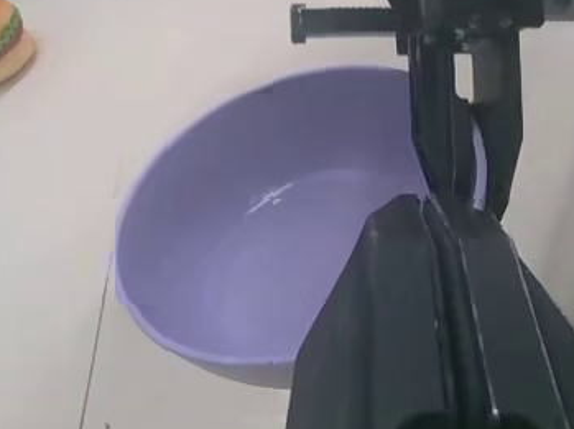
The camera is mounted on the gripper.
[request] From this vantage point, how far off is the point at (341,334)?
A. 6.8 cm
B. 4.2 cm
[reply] A.
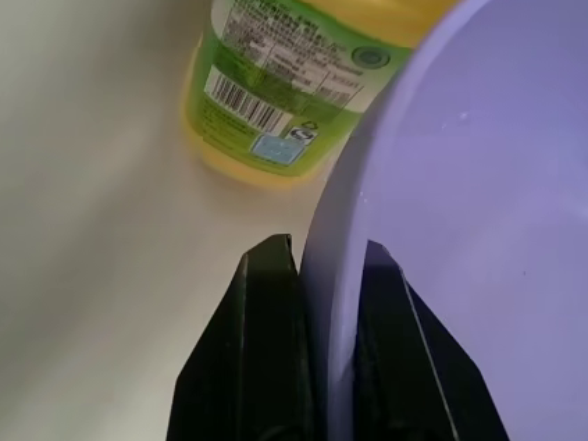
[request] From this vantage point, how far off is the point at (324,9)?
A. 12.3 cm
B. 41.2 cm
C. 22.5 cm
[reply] A.
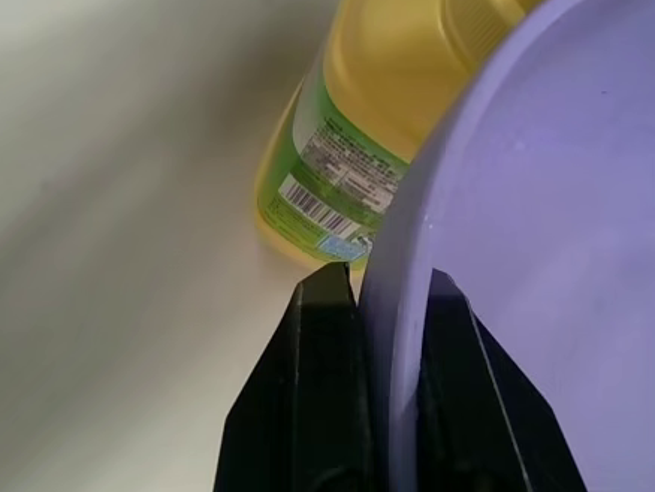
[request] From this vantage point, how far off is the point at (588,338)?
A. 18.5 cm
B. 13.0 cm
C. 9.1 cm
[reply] B.
